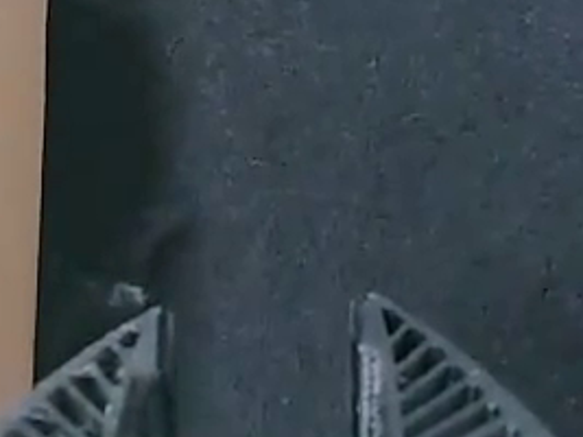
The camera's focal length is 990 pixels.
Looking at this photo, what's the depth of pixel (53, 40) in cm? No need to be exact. Roughly 25cm from the viewpoint.
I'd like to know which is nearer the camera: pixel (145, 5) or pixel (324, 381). I'd say pixel (324, 381).
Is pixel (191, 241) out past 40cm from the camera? No.
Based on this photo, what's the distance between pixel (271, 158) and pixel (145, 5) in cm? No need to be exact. It comes to 6cm.
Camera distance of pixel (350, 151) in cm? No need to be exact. Approximately 23cm.
